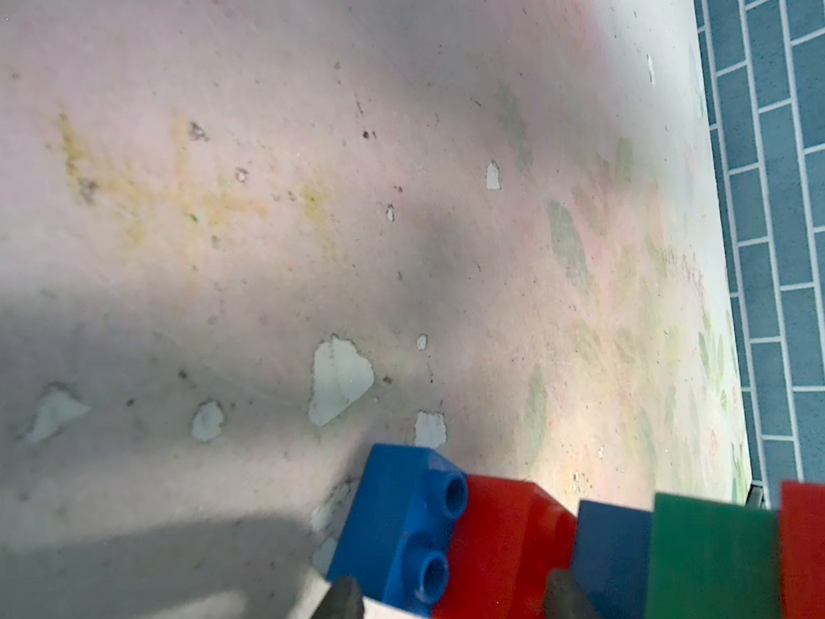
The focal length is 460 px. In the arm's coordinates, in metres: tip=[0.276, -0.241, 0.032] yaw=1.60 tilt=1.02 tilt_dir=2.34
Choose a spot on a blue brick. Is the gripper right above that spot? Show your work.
Blue brick: pixel (405, 532)
Going straight down, the gripper lands at: (435, 573)
Offset right in the image ≈ -0.005 m
Offset up in the image ≈ 0.008 m
Image right, in the arm's axes = (cos(yaw), sin(yaw)) = (cos(1.60), sin(1.60)) = (-0.029, 1.000)
Image up, in the arm's axes = (-sin(yaw), cos(yaw)) = (-1.000, -0.029)
Move = offset right × image right + offset up × image up = -0.005 × (-0.029, 1.000) + 0.008 × (-1.000, -0.029) = (-0.008, -0.005) m
Goal = tip + move = (0.276, -0.241) + (-0.008, -0.005) = (0.268, -0.246) m
Distance to move = √((-0.008)² + (-0.005)²) = 0.009 m
Lined up (within 0.02 m)? 0.009 < 0.02, so yes
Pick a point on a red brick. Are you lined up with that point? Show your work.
Red brick: pixel (498, 561)
Going straight down, the gripper lands at: (435, 573)
Offset right in the image ≈ 0.009 m
Offset up in the image ≈ 0.002 m
Image right, in the arm's axes = (cos(yaw), sin(yaw)) = (cos(1.60), sin(1.60)) = (-0.029, 1.000)
Image up, in the arm's axes = (-sin(yaw), cos(yaw)) = (-1.000, -0.029)
Move = offset right × image right + offset up × image up = 0.009 × (-0.029, 1.000) + 0.002 × (-1.000, -0.029) = (-0.002, 0.009) m
Goal = tip + move = (0.276, -0.241) + (-0.002, 0.009) = (0.274, -0.232) m
Distance to move = √((-0.002)² + 0.009²) = 0.009 m
Lined up (within 0.02 m)? 0.009 < 0.02, so yes
